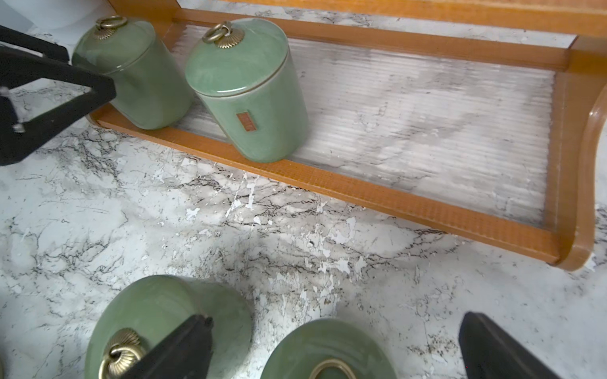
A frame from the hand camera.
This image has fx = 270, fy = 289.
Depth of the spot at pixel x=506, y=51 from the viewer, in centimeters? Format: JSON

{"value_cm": 24.8}

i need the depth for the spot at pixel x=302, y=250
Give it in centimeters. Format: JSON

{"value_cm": 24.2}

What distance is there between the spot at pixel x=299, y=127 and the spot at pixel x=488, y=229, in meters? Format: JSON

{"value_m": 0.172}

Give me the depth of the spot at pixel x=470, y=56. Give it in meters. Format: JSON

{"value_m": 0.261}

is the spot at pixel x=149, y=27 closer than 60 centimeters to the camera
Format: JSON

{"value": true}

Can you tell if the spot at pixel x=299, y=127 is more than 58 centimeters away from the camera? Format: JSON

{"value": false}

